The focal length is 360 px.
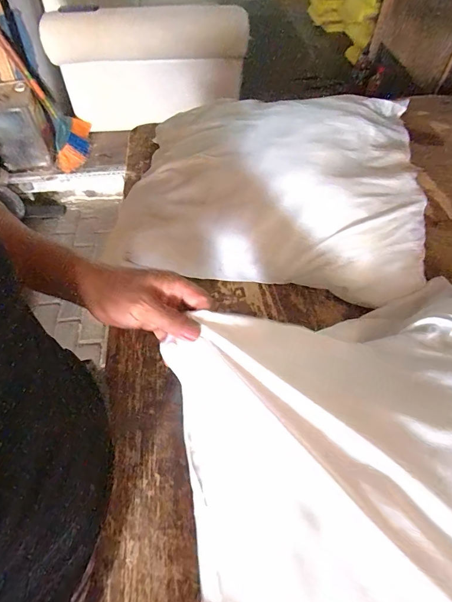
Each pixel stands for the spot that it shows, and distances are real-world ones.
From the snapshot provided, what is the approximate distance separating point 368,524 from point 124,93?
1.931 metres

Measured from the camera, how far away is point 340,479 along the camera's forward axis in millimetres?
357

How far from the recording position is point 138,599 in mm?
479

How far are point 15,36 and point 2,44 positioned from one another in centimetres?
7.2

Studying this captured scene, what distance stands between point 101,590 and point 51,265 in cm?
42.0

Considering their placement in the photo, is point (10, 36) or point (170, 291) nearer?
point (170, 291)

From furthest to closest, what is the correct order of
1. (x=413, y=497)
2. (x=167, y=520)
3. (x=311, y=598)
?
(x=167, y=520), (x=413, y=497), (x=311, y=598)

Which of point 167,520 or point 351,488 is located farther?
point 167,520

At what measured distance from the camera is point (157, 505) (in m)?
0.529

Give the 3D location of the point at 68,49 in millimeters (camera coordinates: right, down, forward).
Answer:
(-727, -1170, 1465)

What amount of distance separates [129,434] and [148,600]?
19.4cm

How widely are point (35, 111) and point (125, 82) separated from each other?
18.06 inches

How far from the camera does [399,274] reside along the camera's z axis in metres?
0.648

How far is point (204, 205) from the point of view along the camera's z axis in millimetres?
669

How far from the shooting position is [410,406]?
17.59 inches

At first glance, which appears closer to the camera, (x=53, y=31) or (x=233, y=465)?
(x=233, y=465)

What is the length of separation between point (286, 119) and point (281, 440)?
67.2cm

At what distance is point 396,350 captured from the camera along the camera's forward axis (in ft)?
1.728

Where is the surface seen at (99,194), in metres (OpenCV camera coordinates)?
(-0.661, -0.559, 1.752)

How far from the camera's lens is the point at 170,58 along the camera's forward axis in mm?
1491

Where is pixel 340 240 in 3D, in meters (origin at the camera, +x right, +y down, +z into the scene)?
(0.199, -0.111, 0.638)

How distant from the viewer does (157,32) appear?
146.8 centimetres

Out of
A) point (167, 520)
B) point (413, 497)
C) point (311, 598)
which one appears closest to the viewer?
point (311, 598)
